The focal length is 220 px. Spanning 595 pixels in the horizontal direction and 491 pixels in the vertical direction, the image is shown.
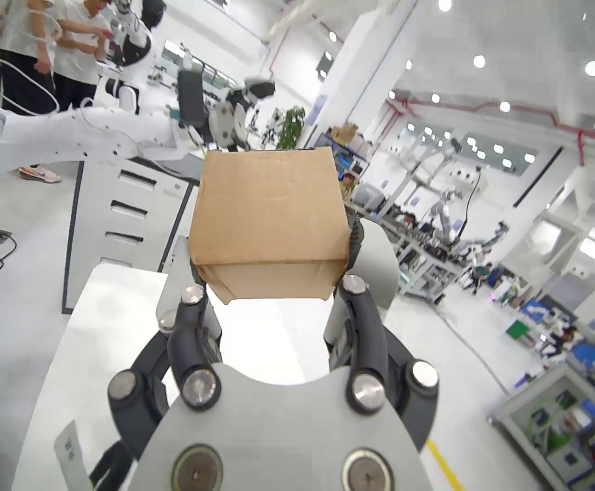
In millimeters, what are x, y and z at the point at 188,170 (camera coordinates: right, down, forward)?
(-416, -291, 947)

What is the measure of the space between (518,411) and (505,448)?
14.25 inches

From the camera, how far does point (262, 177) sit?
4.58 inches

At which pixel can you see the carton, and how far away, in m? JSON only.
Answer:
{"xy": [266, 209], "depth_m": 0.108}

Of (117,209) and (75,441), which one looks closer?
(75,441)

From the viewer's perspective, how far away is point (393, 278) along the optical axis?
90 millimetres

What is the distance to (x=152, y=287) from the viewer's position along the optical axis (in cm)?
65.9

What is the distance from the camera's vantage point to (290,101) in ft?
20.537

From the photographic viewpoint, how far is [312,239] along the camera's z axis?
10.1cm

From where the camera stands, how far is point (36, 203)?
5.248ft

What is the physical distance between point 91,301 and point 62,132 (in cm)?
38.6

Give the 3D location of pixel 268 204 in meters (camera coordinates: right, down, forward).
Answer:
(-0.009, -0.017, 0.109)

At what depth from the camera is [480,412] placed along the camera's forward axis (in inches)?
80.96

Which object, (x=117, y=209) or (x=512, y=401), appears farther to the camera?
(x=512, y=401)

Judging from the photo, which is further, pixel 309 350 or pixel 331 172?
pixel 309 350

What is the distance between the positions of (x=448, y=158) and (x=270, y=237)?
490.3 cm

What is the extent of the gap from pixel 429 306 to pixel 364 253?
15.651 feet

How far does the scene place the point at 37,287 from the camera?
1158 mm
